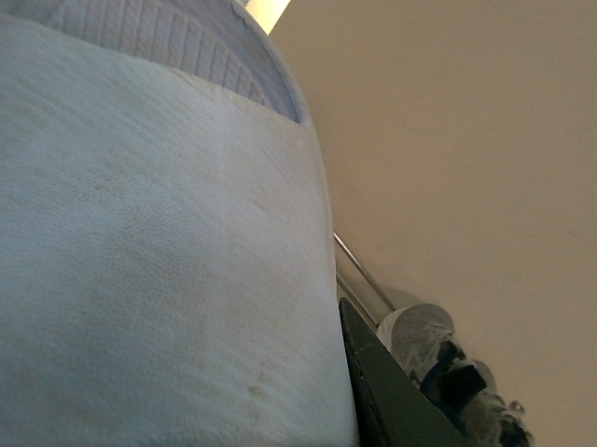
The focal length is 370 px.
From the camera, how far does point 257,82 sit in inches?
3.54

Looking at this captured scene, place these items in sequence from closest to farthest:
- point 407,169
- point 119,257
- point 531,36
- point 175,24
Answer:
point 119,257 → point 175,24 → point 531,36 → point 407,169

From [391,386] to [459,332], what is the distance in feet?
1.497

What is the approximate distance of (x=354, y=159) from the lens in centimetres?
47.8

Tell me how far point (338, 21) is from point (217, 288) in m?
0.460

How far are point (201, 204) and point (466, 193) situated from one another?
1.355ft

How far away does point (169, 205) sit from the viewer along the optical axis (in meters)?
0.063

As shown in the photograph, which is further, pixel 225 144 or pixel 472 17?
pixel 472 17

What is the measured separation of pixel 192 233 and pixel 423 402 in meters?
0.050

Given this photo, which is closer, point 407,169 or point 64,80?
point 64,80

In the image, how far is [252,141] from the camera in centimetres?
7.5

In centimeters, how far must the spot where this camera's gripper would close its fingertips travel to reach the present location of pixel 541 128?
37.9

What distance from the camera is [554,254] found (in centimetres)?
39.4

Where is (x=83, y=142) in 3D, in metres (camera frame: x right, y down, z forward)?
(-0.036, -0.014, 0.062)

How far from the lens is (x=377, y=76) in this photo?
1.427 ft

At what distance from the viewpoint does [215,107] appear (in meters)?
0.073

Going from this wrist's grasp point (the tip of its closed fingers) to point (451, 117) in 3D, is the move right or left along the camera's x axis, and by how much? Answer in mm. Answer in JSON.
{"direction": "right", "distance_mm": 160}

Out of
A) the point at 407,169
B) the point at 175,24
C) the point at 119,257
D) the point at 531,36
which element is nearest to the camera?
the point at 119,257

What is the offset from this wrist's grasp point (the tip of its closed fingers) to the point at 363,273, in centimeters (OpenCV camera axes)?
(8.1, 4.0, 41.5)

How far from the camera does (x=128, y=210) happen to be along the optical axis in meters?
0.061

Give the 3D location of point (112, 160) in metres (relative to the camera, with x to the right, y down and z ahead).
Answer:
(-0.032, -0.011, 0.063)

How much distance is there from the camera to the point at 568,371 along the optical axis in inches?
16.50

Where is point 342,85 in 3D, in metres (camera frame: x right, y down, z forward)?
(0.055, -0.177, 0.459)

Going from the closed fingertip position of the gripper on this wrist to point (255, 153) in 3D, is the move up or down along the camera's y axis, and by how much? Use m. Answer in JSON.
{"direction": "up", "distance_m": 0.038}

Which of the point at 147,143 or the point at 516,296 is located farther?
the point at 516,296

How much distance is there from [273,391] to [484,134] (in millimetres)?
411

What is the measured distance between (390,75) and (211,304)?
42.9cm
